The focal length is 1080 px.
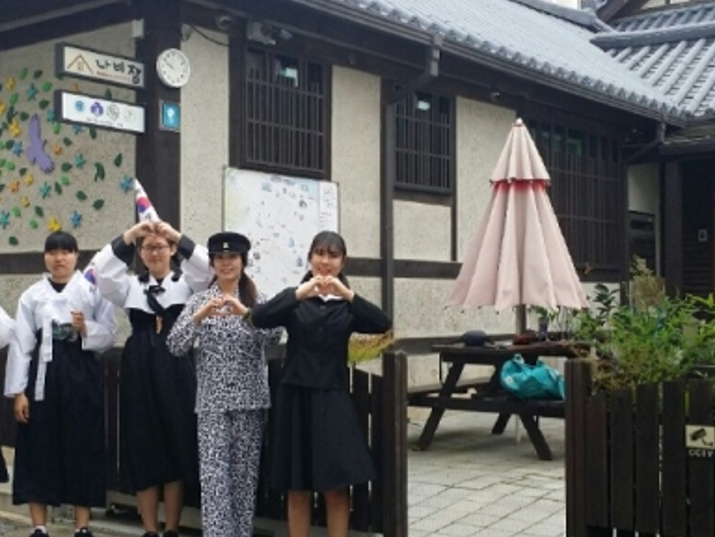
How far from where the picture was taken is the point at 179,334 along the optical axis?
213 inches

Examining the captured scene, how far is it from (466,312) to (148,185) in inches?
175

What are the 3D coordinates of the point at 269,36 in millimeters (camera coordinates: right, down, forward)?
(-716, -1877, 8702)

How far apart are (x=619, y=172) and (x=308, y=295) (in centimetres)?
938

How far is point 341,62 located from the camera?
9.56 m

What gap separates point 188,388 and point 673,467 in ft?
8.54

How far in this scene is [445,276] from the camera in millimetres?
10894

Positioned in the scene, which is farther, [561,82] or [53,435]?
[561,82]

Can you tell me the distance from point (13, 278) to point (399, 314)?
3548 millimetres

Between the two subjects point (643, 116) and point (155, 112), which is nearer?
point (155, 112)

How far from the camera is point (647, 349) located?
4662 millimetres

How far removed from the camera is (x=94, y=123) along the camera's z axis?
7287 millimetres

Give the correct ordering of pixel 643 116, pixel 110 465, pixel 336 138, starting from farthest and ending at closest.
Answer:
pixel 643 116 > pixel 336 138 > pixel 110 465

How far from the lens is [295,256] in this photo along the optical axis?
906cm

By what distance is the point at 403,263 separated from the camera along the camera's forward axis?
34.0 ft

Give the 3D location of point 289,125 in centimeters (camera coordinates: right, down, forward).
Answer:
(-58, -121, 912)

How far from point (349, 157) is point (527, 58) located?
2.24 metres

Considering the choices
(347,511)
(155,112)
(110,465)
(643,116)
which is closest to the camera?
(347,511)

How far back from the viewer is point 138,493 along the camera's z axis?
5.88 m

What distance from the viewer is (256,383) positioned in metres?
5.44

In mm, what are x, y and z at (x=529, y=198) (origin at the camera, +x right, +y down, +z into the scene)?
(1431, -580, 8941)

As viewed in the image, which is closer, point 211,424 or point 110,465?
point 211,424

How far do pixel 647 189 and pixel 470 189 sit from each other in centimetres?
404
